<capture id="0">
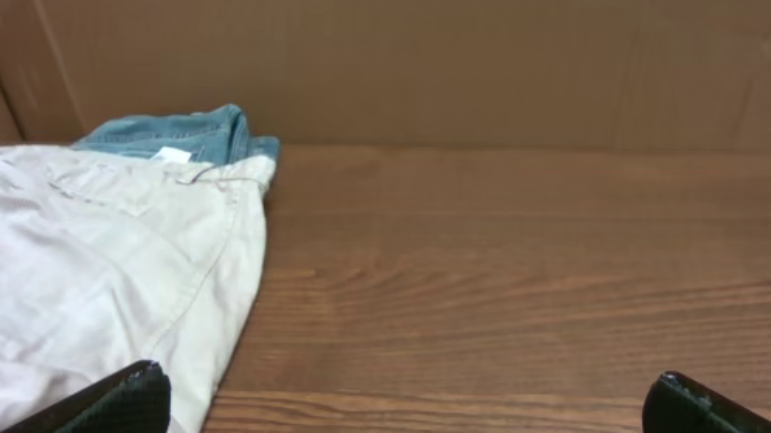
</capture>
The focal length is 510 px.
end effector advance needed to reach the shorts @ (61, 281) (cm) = 21.0
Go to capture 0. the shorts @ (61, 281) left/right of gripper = left
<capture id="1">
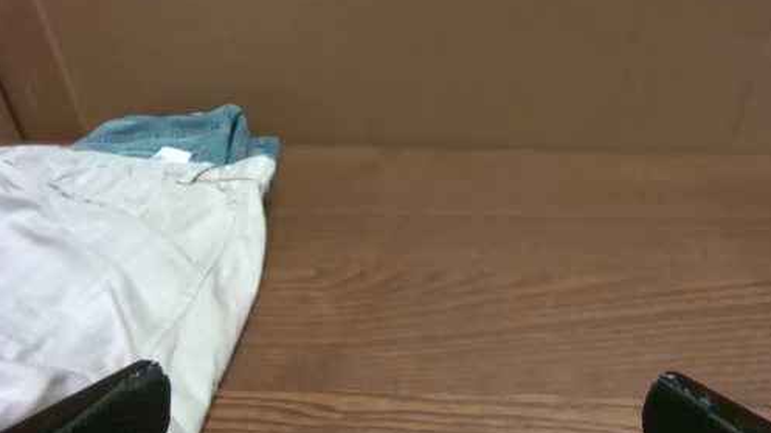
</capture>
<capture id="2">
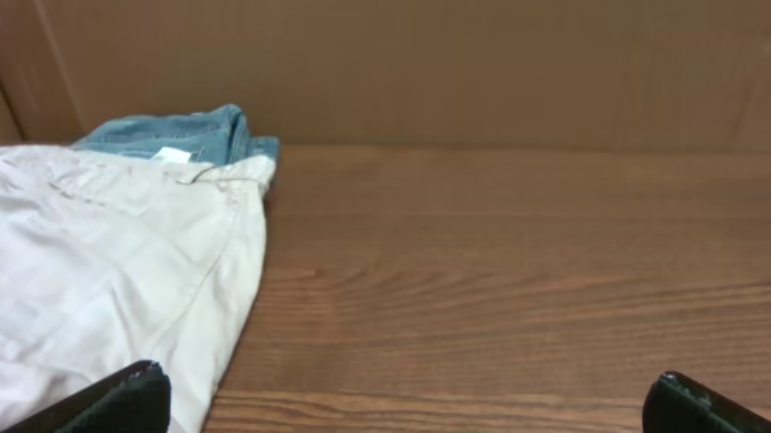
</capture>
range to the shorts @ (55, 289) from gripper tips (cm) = 33.5
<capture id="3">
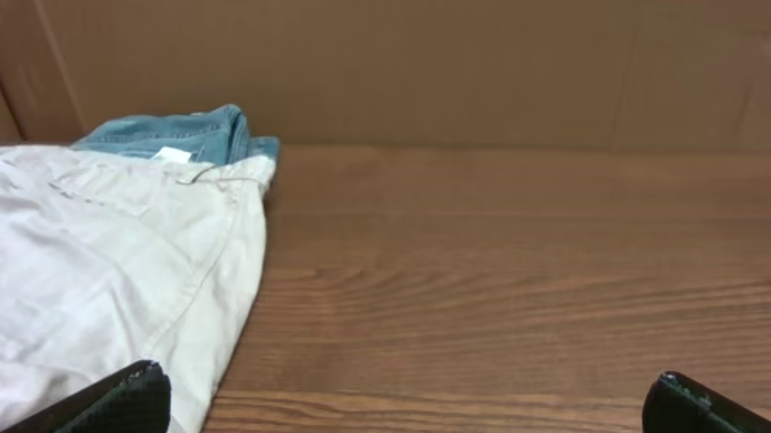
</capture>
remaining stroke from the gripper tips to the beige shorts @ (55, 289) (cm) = 20.4
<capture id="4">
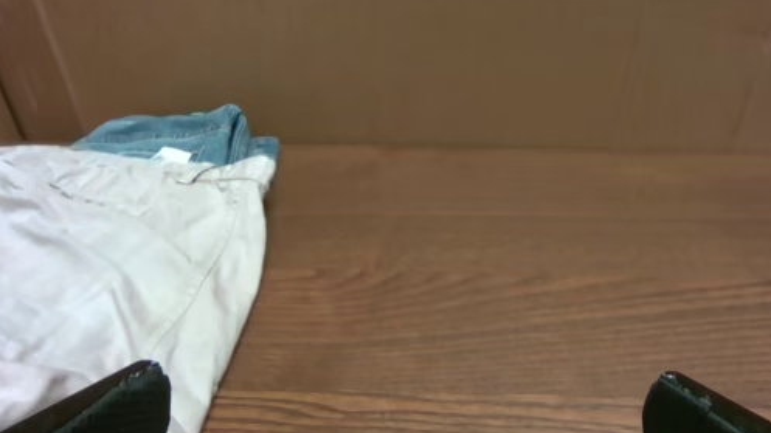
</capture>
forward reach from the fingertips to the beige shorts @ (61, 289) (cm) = 20.4
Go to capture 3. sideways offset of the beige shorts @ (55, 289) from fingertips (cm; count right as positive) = -23.7
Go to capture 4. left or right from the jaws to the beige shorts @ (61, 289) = left
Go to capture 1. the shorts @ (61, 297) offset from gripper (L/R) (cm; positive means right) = -23.0
